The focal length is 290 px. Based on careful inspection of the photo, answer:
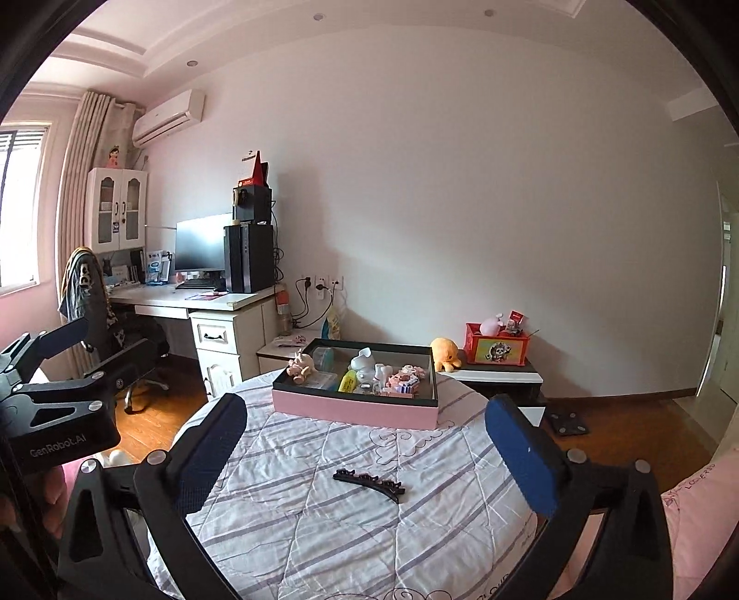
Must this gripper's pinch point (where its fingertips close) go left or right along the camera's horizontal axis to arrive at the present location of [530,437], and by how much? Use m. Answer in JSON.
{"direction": "right", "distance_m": 0.054}

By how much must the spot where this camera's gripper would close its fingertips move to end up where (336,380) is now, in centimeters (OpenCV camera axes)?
(-5.2, 8.3, 39.2)

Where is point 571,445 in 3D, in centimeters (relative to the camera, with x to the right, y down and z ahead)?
(114.8, 71.5, 114.2)

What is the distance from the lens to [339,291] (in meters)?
1.620

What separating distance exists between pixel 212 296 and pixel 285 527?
1350 mm

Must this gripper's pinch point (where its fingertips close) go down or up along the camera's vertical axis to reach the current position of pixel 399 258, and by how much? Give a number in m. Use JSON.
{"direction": "up", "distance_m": 0.351}

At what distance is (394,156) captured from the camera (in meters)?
1.390

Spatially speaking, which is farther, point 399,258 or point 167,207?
point 167,207

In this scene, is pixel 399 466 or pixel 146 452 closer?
pixel 399 466

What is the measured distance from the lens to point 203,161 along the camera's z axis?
1596 mm

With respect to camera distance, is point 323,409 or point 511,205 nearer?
point 323,409

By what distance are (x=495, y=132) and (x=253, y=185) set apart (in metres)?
1.368

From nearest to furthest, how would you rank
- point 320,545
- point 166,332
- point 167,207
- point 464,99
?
1. point 320,545
2. point 464,99
3. point 167,207
4. point 166,332

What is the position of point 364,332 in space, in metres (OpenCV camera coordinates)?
(0.004, 0.094, 1.650)

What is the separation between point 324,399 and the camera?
0.438 m

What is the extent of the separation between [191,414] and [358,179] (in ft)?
5.590

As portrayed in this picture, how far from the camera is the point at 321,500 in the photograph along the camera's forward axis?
0.923 ft

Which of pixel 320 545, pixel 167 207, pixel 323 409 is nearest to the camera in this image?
pixel 320 545

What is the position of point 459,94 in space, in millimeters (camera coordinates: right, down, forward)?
(558, -1292, 1217)

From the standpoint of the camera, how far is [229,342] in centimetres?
122.5

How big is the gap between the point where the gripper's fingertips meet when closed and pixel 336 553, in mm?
213

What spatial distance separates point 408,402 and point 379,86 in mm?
1736

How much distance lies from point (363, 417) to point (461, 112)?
1.653m

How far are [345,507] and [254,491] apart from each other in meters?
0.112

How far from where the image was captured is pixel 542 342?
1459 mm

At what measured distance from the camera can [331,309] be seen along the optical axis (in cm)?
156.9

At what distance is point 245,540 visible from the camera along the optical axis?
20.6 cm
